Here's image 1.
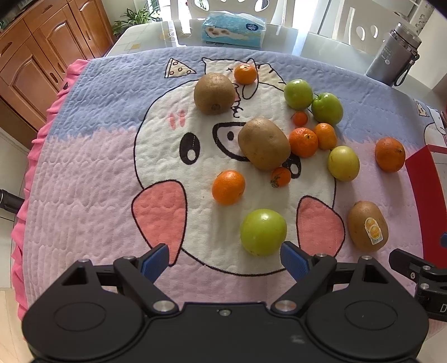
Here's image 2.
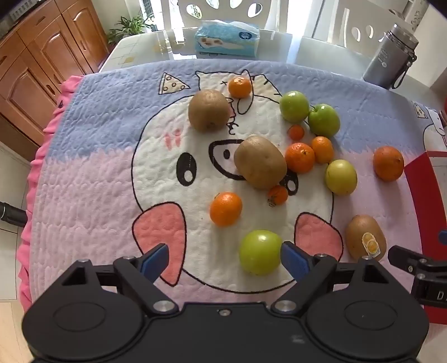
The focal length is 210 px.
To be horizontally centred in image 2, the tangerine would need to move left.
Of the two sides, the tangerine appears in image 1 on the right.
